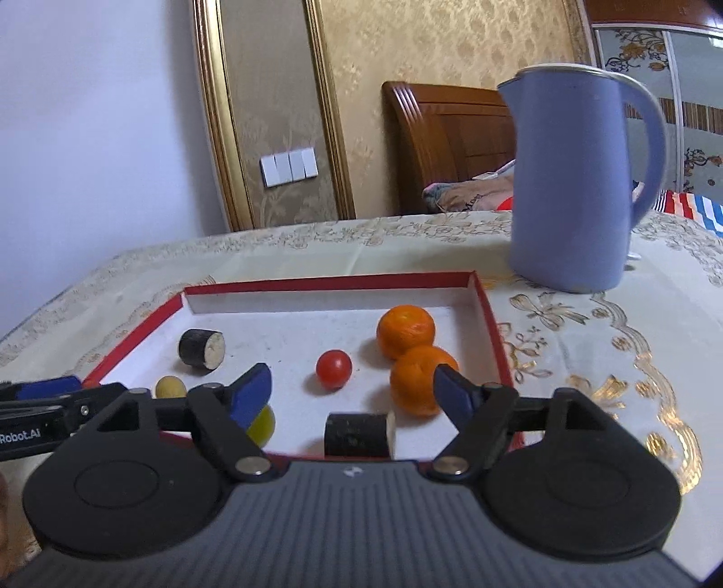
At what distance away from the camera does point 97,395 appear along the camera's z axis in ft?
0.470

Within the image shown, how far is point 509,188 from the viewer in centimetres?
103.8

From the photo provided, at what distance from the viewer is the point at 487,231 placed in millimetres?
479

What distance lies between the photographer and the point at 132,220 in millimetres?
839

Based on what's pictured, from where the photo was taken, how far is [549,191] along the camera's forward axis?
0.926ft

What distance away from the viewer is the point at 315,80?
0.917 m

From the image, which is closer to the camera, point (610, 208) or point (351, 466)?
point (351, 466)

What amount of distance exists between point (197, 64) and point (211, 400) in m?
1.007

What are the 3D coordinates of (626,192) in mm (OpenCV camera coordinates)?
(283, -97, 251)

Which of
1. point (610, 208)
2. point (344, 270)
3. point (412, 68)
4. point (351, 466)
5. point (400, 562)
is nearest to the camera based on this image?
point (400, 562)

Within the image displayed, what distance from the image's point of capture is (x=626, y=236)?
10.61 inches

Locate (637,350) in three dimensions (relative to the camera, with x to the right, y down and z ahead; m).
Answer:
(0.230, 0.052, 0.194)

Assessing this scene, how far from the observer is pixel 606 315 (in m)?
0.244

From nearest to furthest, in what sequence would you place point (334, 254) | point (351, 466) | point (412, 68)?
point (351, 466) → point (334, 254) → point (412, 68)

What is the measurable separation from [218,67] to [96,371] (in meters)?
0.876

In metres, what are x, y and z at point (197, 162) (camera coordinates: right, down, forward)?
(-0.469, -0.376, 0.901)

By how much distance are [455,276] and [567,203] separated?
0.451 ft

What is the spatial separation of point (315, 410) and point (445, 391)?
12.2 cm

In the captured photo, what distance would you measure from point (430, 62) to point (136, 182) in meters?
1.196

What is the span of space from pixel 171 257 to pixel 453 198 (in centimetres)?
83.0

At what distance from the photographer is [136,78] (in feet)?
2.323

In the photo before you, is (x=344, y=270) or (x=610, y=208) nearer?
(x=610, y=208)

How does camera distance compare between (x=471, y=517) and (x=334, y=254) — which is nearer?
(x=471, y=517)
